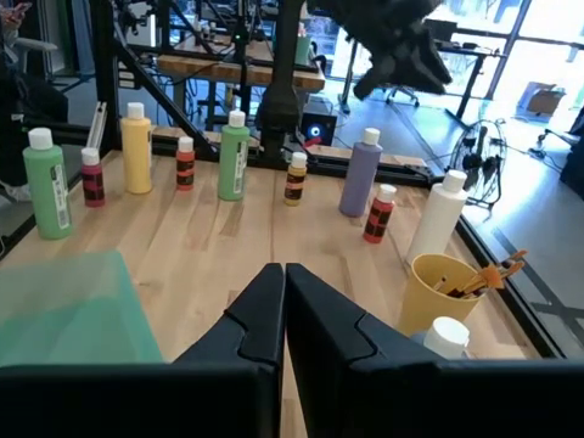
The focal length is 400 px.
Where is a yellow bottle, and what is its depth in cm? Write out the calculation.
Pixel: (136, 125)
Endpoints: (134, 102), (138, 193)
Span in the image = √((138 − 134)² + (193 − 102)²) = 91 px
True span ≈ 16.3 cm
Depth = focal length × true span ÷ span in the image = 400 × 16.3 ÷ 91 = 71.6 cm
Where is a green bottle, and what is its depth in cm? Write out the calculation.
Pixel: (44, 159)
Endpoints: (38, 127), (58, 237)
Span in the image = √((58 − 38)² + (237 − 127)²) = 112 px
True span ≈ 16.3 cm
Depth = focal length × true span ÷ span in the image = 400 × 16.3 ÷ 112 = 58.2 cm
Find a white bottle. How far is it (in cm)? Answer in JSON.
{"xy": [447, 200], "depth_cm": 55.7}
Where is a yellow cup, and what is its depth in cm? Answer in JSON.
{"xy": [428, 304], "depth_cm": 43.2}
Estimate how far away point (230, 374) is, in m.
0.035
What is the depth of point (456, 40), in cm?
369.4
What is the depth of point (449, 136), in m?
3.695
